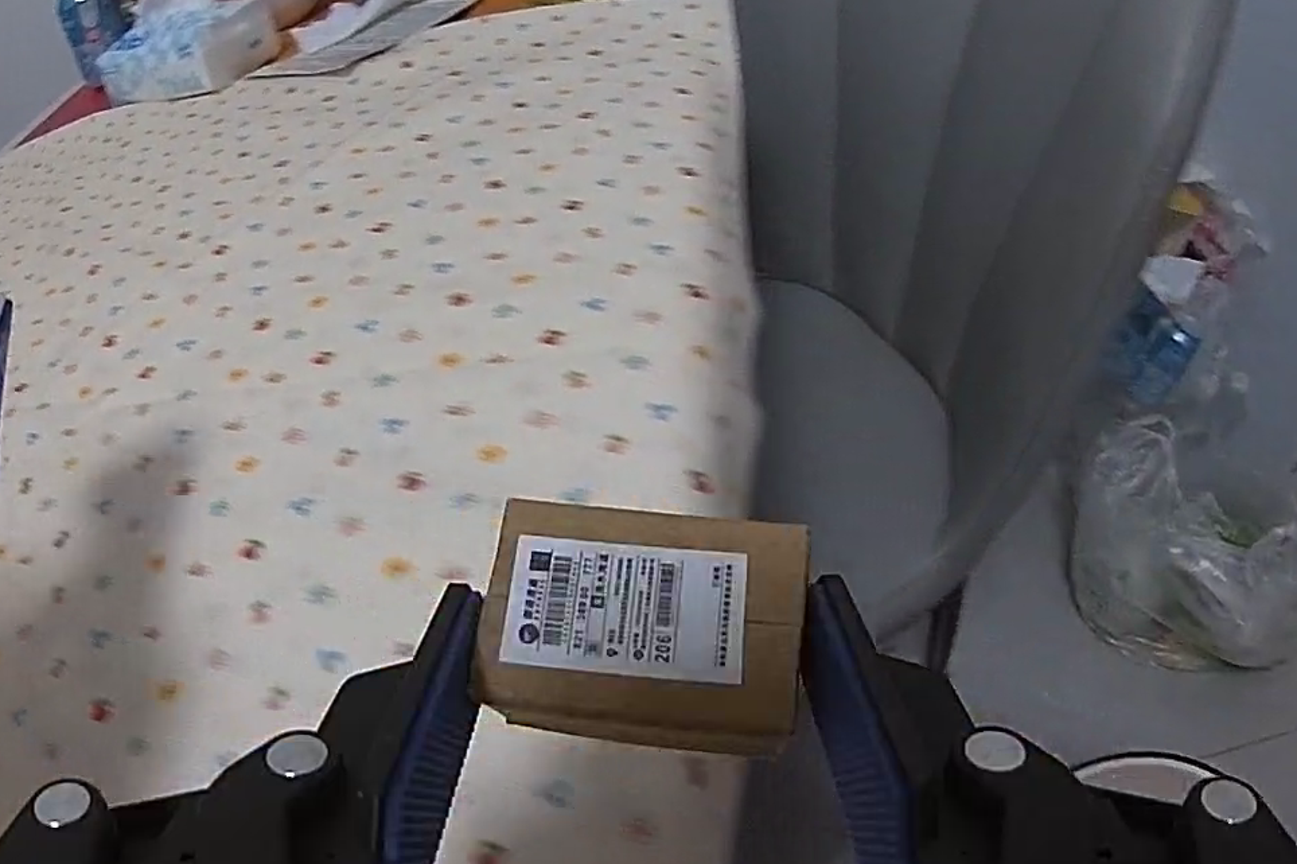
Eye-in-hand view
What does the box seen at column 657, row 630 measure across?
4.5 centimeters

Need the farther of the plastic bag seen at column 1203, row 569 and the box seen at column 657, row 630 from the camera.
the plastic bag

